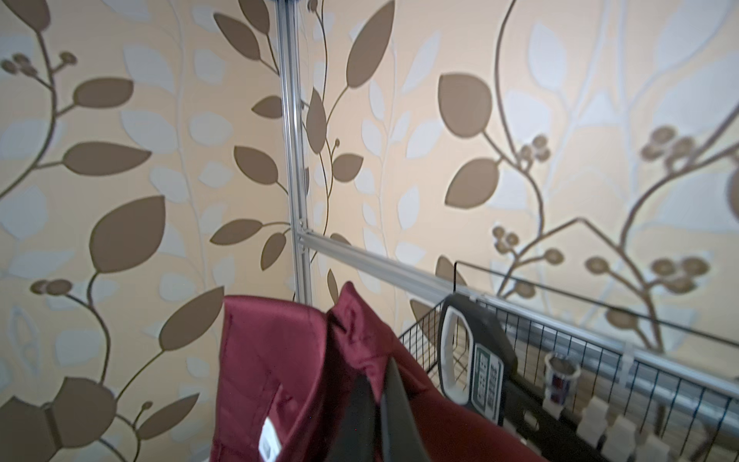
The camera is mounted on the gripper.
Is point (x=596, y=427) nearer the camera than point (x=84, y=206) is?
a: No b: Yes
b
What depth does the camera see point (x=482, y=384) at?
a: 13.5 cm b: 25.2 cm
b
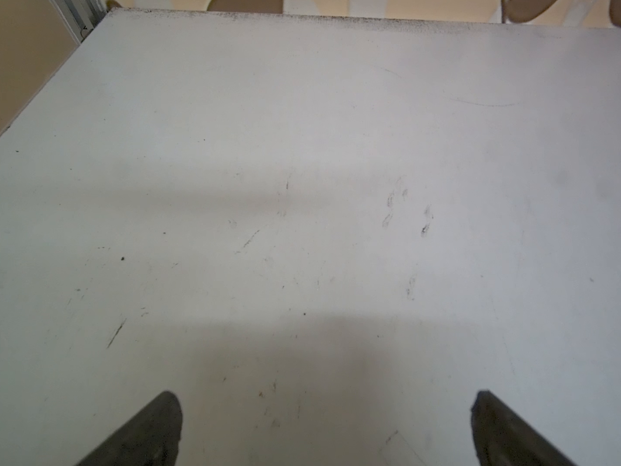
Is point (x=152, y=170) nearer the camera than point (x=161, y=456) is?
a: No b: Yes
a
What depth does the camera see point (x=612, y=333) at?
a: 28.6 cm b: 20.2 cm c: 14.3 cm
c
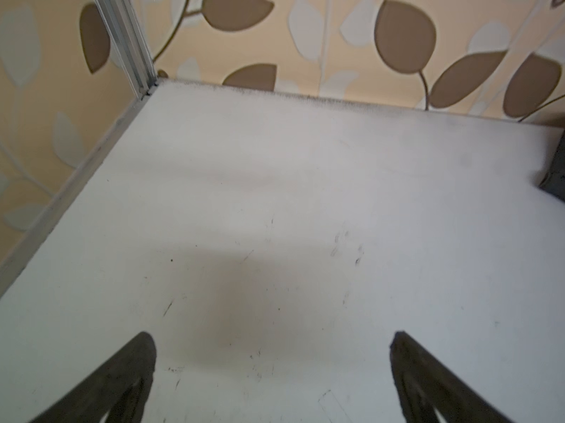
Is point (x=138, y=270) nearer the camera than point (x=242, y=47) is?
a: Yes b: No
a
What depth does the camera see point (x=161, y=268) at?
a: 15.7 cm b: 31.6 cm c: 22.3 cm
c
